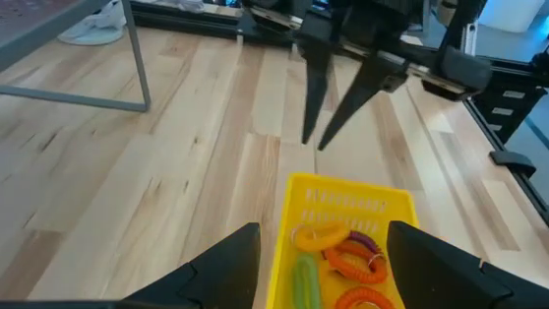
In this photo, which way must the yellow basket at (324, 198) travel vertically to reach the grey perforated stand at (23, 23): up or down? Up.
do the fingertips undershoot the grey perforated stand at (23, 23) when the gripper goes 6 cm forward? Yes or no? Yes.
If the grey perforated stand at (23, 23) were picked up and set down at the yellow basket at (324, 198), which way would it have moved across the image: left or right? Right.
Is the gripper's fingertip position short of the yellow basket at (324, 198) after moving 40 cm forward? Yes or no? No.
